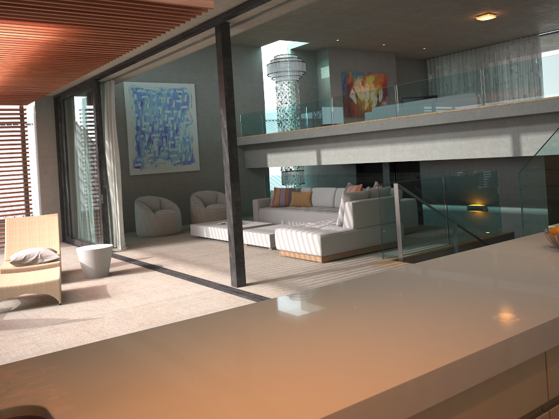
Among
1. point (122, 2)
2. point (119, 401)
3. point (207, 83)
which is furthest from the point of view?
point (207, 83)

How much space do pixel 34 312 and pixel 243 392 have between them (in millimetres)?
5216

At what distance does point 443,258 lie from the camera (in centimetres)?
253

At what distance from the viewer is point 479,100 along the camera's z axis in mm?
8311

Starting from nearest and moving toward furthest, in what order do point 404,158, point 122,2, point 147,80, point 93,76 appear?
1. point 122,2
2. point 93,76
3. point 404,158
4. point 147,80

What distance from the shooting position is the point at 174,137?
12.6 meters

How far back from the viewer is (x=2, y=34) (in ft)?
16.9

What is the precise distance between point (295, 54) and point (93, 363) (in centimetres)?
1315

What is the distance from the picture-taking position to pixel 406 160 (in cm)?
968

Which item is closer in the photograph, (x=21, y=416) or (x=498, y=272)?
(x=21, y=416)

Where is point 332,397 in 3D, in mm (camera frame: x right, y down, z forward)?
(107, 382, 1180)

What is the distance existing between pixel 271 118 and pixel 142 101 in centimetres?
292

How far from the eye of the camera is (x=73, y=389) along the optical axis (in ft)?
4.26

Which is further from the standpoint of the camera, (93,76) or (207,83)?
(207,83)

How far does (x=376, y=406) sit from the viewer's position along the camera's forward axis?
1.19m

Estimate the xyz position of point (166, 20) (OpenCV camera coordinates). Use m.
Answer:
(-1.07, -1.79, 5.08)

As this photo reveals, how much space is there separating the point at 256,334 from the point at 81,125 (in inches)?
355

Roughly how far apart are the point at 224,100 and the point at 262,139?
6581 mm

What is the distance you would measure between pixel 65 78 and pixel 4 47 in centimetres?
213

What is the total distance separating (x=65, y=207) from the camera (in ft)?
36.6

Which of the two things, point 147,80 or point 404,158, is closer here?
point 404,158

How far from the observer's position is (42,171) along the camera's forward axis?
1097 centimetres

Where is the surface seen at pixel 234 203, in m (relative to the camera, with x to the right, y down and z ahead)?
(-0.49, -0.07, 6.16)
